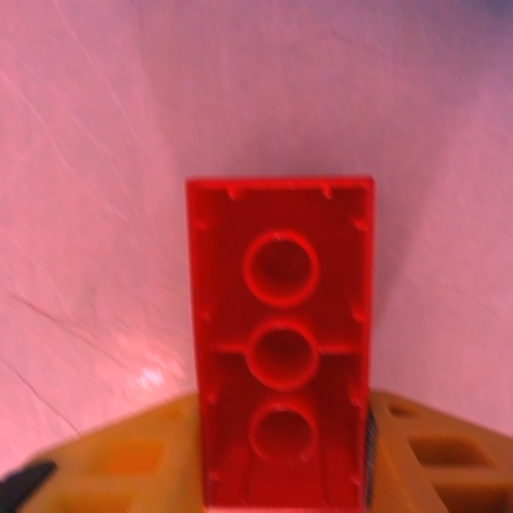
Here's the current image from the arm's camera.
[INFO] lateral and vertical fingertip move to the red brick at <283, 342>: 0.001m left, 0.025m up
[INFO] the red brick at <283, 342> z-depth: 0.077m
